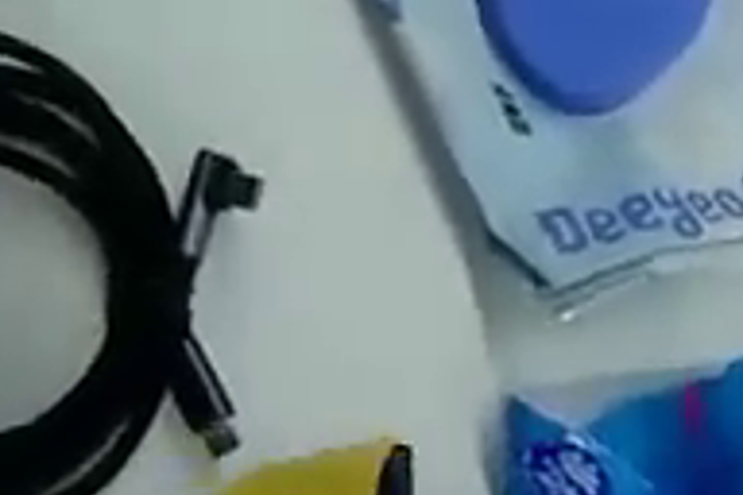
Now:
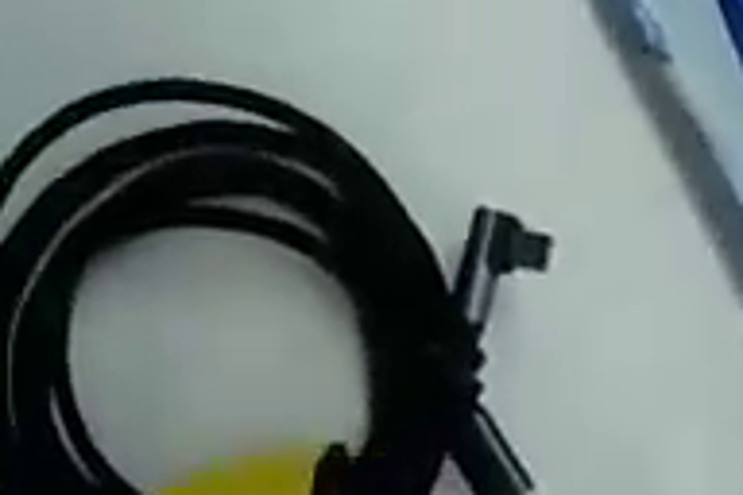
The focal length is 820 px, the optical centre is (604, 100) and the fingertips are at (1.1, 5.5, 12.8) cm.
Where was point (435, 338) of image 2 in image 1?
[156, 271]
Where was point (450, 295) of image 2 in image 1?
[174, 231]
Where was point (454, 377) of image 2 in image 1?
[170, 307]
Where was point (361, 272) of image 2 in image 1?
[105, 209]
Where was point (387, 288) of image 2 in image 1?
[124, 224]
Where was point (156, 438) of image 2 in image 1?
out of view
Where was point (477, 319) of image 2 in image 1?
[194, 253]
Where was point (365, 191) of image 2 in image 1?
[109, 133]
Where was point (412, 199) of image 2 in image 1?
[147, 140]
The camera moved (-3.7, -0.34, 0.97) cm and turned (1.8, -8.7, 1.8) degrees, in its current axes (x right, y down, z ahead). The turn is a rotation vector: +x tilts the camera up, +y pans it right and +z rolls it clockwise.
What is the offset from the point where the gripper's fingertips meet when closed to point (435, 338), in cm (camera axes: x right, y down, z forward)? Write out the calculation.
Same point in image 1: (156, 271)
Lens distortion: too large to triangulate
Depth: about 15.4 cm
Right of the camera: about -3.3 cm
Down from the camera: about 4.7 cm
Offset = (right, down, depth) - fingertips = (-3.3, 4.7, 15.4) - (1.1, 5.5, 12.8) = (-4.4, -0.8, 2.6) cm
Would closing now pinch that exact spot? no
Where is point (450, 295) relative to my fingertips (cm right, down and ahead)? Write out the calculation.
Same point in image 1: (174, 231)
Lens distortion: too large to triangulate
Depth: about 16.2 cm
Right of the camera: about -3.1 cm
Down from the camera: about 4.0 cm
Offset = (right, down, depth) - fingertips = (-3.1, 4.0, 16.2) - (1.1, 5.5, 12.8) = (-4.2, -1.5, 3.4) cm
Would closing now pinch that exact spot? no
